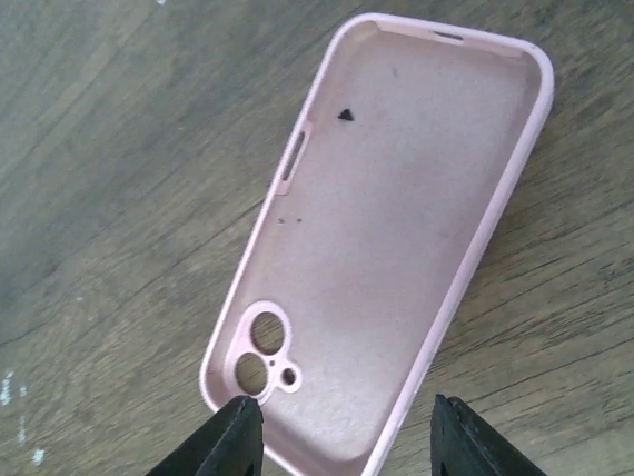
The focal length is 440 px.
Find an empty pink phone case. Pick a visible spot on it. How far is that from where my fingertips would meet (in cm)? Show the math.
Where the fingertips would meet: pixel (346, 423), depth ≈ 9.5 cm
Empty pink phone case: pixel (392, 234), depth ≈ 14.3 cm
Forward = object depth - fingertip depth = 14.3 - 9.5 = 4.8 cm
Right of the fingertips ≈ 1.6 cm
Down from the fingertips ≈ -4.5 cm
Straight-line distance = √(forward² + right² + down²) = √(4.8² + 1.6² + (-4.5)²) = 6.8 cm
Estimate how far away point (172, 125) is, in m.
0.200
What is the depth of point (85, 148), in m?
0.228
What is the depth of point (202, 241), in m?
0.186
